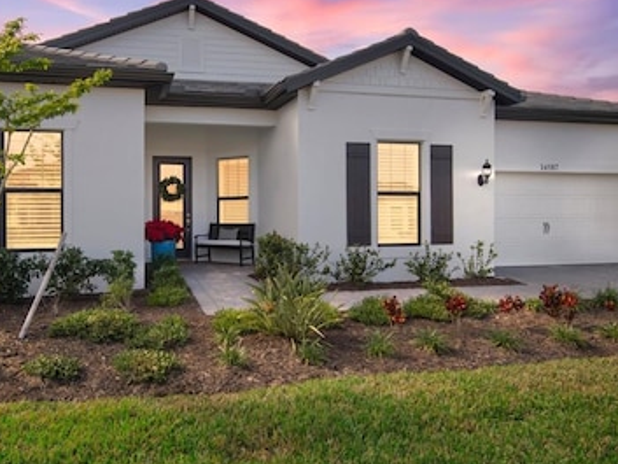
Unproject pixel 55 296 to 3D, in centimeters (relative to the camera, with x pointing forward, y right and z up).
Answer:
(711, -354, -91)

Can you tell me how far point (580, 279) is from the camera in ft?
36.2

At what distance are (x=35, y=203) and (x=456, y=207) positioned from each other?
24.3 feet

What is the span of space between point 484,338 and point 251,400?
3244 millimetres

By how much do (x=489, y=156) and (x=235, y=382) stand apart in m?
7.89

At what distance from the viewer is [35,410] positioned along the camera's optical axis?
3615mm

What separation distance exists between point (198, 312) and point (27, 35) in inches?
150

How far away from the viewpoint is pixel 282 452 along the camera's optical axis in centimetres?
317

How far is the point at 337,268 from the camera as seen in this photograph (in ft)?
32.0

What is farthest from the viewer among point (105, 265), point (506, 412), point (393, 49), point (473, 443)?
point (393, 49)

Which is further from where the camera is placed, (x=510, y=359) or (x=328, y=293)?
(x=328, y=293)

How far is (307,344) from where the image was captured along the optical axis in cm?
532

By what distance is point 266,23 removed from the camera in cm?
1313

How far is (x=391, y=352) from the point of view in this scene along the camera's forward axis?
5.54 metres

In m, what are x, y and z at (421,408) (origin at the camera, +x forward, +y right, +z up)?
(4.05, 0.78, -1.27)

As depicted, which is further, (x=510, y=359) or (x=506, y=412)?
(x=510, y=359)

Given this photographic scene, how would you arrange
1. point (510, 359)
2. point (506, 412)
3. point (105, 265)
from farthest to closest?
point (105, 265) → point (510, 359) → point (506, 412)

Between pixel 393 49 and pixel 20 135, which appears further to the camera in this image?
pixel 393 49

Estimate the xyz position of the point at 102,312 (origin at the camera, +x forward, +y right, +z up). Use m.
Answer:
(5.76, -2.30, -0.90)

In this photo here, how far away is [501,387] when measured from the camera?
4654 mm

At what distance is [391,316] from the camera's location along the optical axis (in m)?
6.70

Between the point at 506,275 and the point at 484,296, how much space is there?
2789 mm

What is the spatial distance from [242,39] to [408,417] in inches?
430
